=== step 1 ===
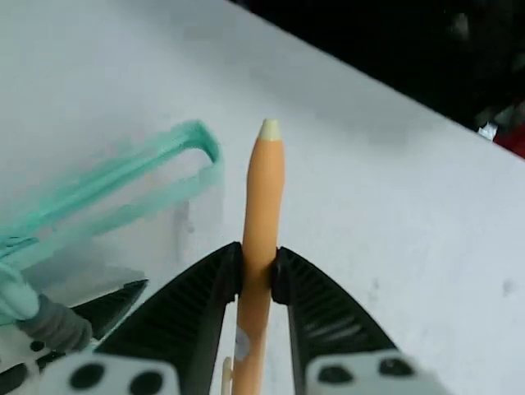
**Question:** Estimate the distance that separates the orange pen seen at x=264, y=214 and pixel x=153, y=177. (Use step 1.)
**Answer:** 26.5 cm.

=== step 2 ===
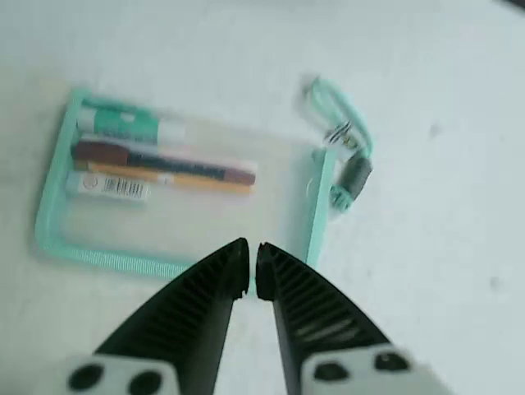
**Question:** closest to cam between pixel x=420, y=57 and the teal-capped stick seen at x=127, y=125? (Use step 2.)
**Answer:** The teal-capped stick seen at x=127, y=125.

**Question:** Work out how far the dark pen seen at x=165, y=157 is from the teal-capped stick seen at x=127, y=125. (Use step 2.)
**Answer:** 3.7 cm.

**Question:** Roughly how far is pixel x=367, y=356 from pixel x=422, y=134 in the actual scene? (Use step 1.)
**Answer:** 38.9 cm.

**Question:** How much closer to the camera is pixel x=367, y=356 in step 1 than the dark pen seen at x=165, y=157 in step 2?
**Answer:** 21.5 cm.

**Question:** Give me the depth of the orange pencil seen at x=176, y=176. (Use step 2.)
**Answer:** 29.8 cm.

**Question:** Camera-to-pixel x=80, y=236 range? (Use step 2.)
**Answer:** 27.9 cm.

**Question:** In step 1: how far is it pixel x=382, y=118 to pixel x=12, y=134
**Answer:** 38.5 cm.

